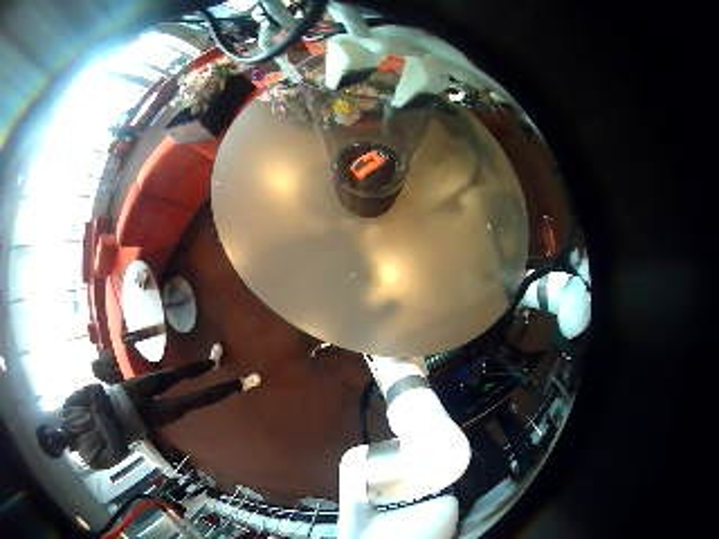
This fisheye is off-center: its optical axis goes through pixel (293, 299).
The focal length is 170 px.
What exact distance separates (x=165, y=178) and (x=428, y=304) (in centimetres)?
148.8

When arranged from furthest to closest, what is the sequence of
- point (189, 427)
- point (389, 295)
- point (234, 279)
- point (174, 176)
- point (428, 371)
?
point (189, 427) > point (234, 279) > point (174, 176) > point (428, 371) > point (389, 295)

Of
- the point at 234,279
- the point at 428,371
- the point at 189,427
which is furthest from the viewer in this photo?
the point at 189,427

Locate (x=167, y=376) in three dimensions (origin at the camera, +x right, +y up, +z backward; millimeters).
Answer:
(-948, -590, -1023)

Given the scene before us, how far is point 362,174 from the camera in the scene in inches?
5.89

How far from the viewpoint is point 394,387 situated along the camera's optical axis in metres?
0.255

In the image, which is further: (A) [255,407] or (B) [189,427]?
(B) [189,427]

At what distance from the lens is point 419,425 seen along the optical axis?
0.151 m

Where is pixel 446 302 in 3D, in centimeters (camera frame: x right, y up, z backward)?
(29.9, -0.6, -25.3)

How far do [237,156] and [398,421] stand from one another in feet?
2.194

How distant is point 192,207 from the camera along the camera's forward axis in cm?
121.2

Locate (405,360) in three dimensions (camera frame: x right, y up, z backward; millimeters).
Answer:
(246, -134, -308)

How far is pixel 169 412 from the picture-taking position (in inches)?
31.81

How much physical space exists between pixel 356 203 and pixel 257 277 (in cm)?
25.0

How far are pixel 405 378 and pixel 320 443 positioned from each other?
5.289 feet

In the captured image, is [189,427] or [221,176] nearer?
[221,176]

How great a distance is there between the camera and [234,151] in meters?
0.356

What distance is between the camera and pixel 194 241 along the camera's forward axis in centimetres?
145.4

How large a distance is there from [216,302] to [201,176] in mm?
1049

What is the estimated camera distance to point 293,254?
341 millimetres

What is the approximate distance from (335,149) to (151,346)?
1.678 m

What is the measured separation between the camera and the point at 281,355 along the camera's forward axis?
4.219 ft

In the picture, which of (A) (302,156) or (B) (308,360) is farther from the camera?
(B) (308,360)
